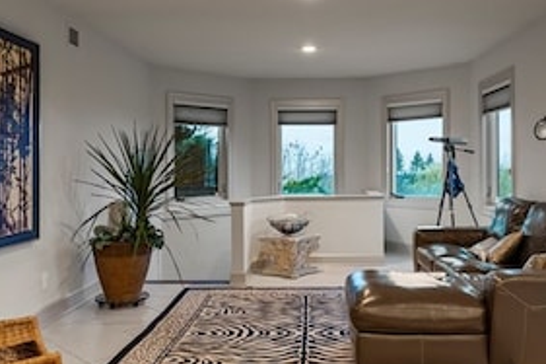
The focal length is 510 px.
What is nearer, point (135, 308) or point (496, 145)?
point (135, 308)

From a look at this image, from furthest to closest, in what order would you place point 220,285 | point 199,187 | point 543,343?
point 199,187 > point 220,285 > point 543,343

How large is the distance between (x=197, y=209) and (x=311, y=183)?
5.88ft

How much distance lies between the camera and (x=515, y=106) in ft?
15.7

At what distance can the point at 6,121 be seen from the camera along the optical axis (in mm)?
3383

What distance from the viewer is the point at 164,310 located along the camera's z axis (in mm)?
4279

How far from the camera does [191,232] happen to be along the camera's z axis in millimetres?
6770

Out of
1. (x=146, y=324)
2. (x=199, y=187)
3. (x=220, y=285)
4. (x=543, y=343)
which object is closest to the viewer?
(x=543, y=343)

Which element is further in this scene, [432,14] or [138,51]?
[138,51]

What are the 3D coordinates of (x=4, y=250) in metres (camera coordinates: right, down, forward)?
(-1.71, 0.43, 3.44)

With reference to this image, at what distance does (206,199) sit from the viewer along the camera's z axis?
6.89 meters

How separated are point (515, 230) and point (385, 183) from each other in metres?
2.99

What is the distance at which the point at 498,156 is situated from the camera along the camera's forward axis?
214 inches

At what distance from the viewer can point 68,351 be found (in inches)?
134

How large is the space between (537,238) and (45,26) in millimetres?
4006

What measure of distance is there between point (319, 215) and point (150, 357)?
10.1ft

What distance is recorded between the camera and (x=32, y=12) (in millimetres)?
3750

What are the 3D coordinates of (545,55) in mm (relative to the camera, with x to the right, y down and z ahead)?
(2356, -1094, 4192)

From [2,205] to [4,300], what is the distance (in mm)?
632

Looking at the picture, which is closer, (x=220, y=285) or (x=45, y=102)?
(x=45, y=102)

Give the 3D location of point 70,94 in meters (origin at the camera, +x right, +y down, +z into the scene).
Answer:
(-1.66, -0.74, 4.35)

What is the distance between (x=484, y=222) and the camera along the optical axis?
567 centimetres

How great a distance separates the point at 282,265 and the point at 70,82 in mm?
2654
